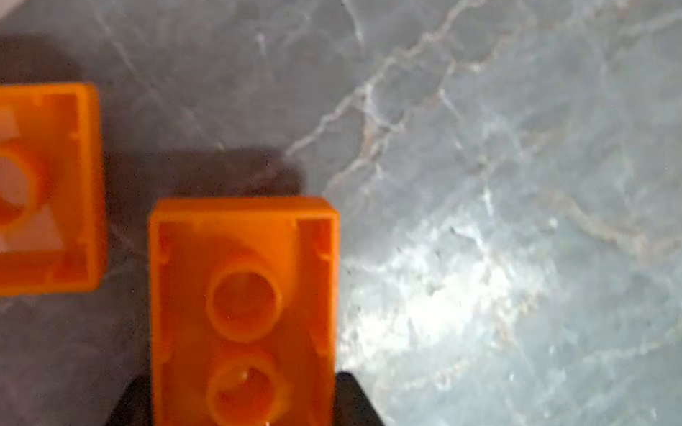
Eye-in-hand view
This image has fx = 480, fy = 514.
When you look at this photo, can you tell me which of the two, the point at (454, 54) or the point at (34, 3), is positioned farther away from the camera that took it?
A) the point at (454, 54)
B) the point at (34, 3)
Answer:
A) the point at (454, 54)
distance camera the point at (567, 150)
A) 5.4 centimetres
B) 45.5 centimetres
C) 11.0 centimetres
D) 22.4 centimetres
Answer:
C) 11.0 centimetres
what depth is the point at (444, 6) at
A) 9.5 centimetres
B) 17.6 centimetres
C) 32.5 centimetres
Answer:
A) 9.5 centimetres
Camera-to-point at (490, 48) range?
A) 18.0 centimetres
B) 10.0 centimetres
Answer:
B) 10.0 centimetres
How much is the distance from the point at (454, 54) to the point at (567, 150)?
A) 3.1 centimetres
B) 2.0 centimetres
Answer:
A) 3.1 centimetres
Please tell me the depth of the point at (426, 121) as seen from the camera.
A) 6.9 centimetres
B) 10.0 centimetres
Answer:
B) 10.0 centimetres
